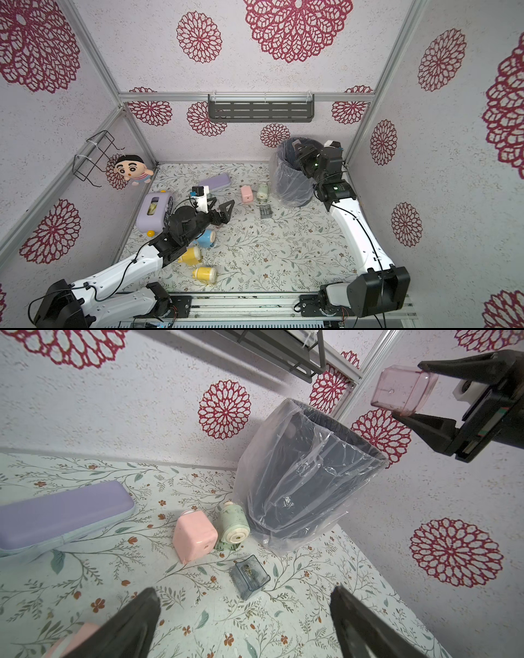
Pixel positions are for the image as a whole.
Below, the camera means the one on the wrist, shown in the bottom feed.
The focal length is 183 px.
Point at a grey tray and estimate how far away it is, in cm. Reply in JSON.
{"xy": [249, 577], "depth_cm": 36.2}
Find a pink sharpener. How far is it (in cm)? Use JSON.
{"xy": [194, 539], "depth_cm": 30.1}
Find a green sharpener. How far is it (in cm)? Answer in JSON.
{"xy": [233, 525], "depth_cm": 34.8}
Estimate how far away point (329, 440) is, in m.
0.30
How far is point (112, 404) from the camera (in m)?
0.42
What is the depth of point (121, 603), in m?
0.27
